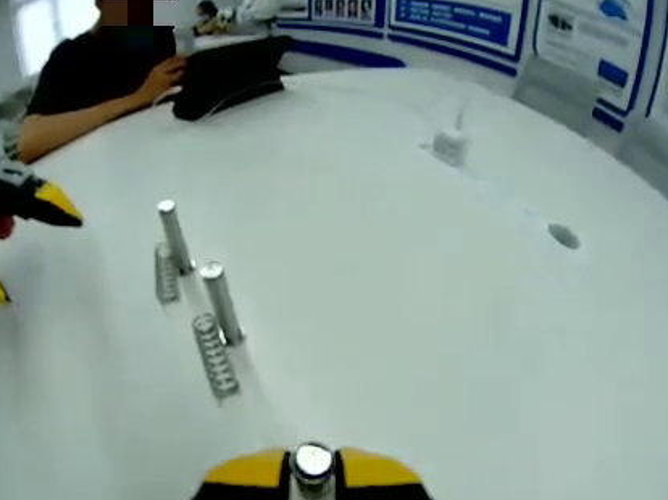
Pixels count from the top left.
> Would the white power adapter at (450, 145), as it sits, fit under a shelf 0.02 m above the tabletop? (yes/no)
No.
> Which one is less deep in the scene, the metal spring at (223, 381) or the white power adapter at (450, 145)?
metal spring
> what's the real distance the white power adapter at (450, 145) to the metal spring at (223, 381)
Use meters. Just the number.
0.344
